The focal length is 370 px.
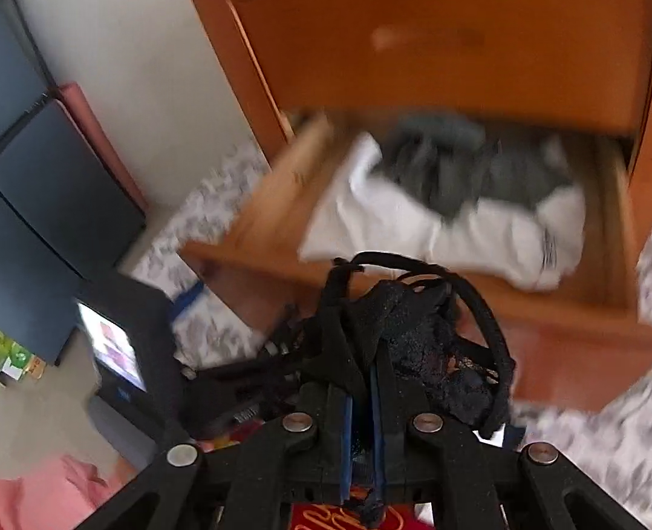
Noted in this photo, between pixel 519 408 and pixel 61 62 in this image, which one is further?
pixel 61 62

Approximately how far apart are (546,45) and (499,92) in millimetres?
66

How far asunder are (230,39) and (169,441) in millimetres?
379

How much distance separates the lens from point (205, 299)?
0.658 meters

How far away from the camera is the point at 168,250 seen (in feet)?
2.587

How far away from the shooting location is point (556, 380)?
0.223 meters

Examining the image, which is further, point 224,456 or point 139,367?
point 139,367

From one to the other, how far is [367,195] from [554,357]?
23.8 centimetres

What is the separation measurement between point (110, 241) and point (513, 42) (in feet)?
5.755

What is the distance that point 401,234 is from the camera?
1.157ft

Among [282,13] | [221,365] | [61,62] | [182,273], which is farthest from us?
[61,62]

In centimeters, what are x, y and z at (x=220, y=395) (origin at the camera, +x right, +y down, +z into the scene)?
(-7.1, 8.7, 22.9)

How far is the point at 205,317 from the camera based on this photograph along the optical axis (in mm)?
634

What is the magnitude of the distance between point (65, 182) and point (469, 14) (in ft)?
5.269

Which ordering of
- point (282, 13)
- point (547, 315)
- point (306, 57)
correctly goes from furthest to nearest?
point (306, 57) > point (282, 13) > point (547, 315)

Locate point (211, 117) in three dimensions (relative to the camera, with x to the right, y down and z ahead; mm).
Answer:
(-374, -465, 1081)

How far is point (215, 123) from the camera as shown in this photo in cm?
110.0

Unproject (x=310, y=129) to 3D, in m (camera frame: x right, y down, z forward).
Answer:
(-0.021, -0.170, 0.446)

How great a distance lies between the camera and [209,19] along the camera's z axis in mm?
324

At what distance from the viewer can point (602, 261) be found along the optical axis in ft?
0.924

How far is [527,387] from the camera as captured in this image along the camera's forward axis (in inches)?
9.87

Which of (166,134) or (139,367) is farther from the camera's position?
(166,134)

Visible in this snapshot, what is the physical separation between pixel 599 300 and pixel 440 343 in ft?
0.776
